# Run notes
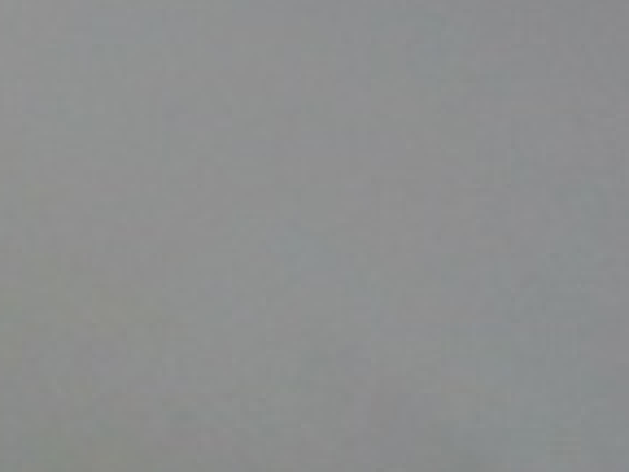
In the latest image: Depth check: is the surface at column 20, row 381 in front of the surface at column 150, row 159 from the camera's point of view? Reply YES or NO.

YES.

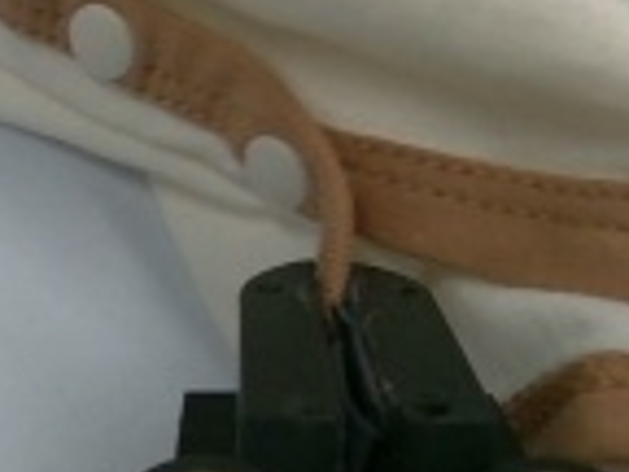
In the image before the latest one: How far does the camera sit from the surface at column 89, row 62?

32.4 cm.

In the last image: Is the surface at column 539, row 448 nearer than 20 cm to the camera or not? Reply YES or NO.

YES.

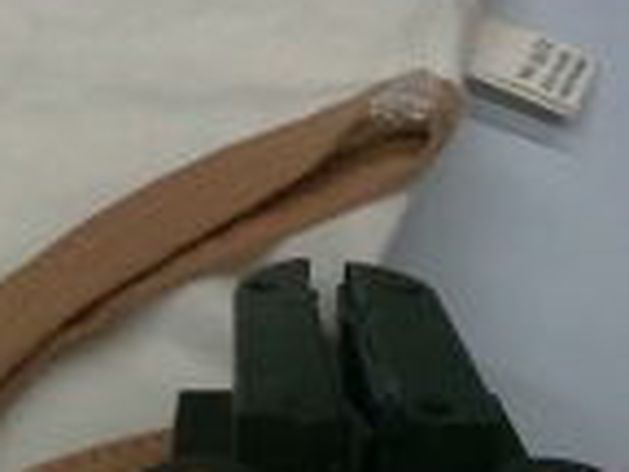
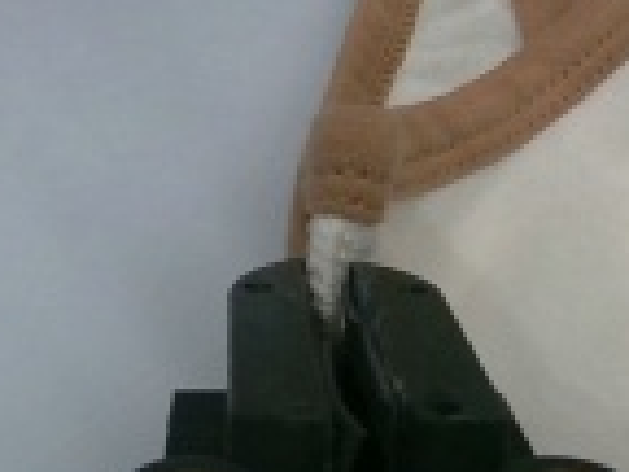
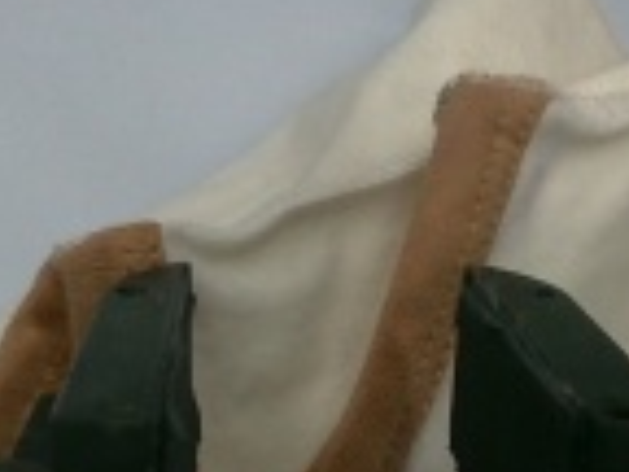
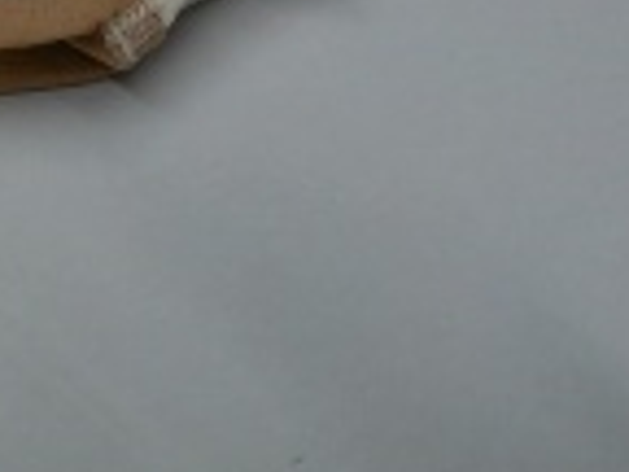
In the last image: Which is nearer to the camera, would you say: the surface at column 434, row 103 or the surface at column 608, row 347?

The surface at column 608, row 347.

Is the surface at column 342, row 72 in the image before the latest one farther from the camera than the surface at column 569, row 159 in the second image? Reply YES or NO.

YES.

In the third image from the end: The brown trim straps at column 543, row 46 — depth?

15.8 cm.

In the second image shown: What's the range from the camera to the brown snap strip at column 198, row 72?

9.1 cm.

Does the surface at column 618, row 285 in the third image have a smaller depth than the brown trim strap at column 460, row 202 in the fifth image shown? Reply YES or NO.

NO.

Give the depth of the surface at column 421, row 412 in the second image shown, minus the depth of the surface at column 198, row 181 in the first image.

-19.6 cm.

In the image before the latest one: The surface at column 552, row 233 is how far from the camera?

13.9 cm.

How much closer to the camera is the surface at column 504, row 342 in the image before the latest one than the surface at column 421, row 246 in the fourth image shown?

4.8 cm.

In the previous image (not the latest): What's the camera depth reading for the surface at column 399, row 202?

13.3 cm.

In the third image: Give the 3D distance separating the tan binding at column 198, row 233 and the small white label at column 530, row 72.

7.3 cm.

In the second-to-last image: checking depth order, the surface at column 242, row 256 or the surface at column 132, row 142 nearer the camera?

The surface at column 242, row 256.

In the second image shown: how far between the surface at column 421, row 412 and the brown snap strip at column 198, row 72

3.8 cm.

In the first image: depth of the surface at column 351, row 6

37.1 cm.

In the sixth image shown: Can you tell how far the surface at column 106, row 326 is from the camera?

15.9 cm.

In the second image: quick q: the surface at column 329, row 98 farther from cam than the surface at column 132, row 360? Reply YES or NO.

NO.

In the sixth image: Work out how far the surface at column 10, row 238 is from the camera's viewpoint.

16.8 cm.

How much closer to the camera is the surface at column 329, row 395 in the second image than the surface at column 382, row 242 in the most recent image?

9.4 cm.

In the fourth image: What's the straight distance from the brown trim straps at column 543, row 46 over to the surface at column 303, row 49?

3.9 cm.

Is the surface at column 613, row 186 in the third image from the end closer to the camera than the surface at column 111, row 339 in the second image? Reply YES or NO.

NO.

